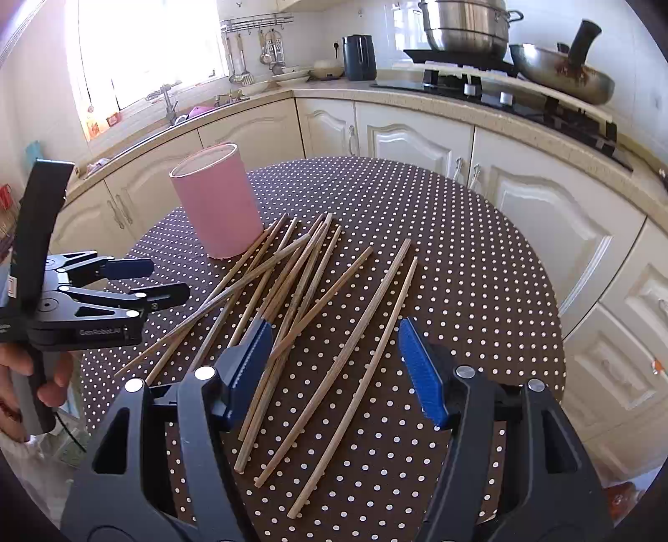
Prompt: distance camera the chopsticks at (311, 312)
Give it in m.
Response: Approx. 0.206 m.

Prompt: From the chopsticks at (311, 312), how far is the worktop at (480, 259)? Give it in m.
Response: Approx. 0.176 m.

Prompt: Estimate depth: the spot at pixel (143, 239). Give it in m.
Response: Approx. 0.345 m.

